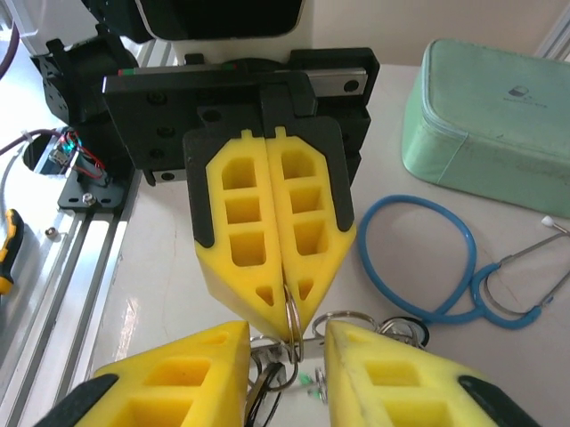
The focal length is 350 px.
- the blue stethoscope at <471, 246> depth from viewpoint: 39.8 cm
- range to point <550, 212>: 43.8 cm
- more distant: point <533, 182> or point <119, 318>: Point <533, 182>
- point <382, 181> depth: 45.6 cm
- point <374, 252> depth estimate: 38.9 cm
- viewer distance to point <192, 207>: 10.5 cm
